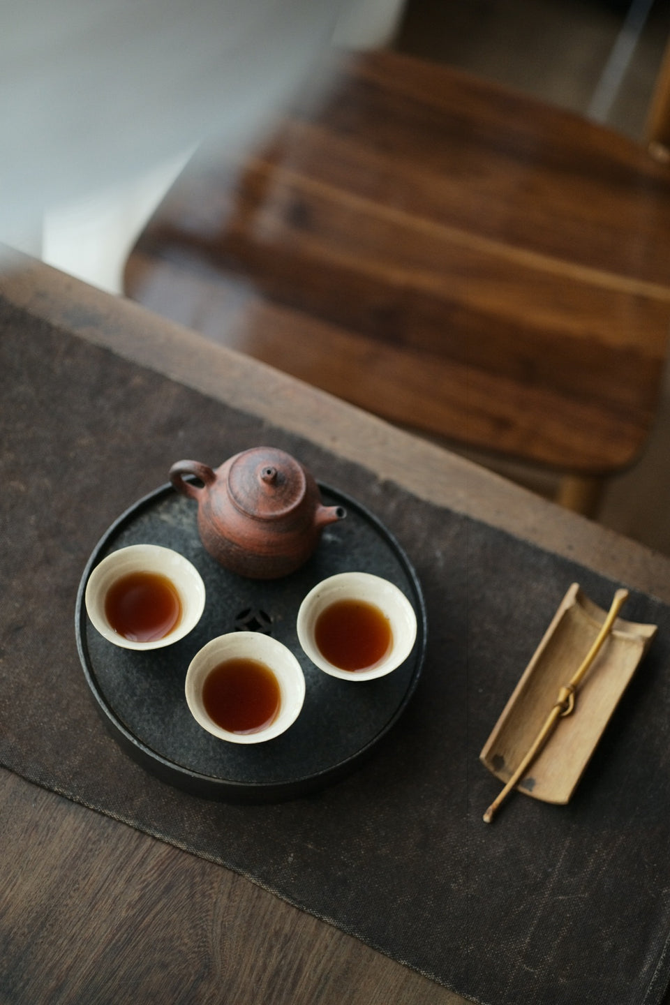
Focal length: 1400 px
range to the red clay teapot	82.0 cm
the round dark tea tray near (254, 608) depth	86.1 cm
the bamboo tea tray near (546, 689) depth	87.6 cm
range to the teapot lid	81.4 cm
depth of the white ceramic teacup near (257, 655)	82.4 cm
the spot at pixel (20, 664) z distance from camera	85.6 cm
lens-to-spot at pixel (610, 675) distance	88.1 cm
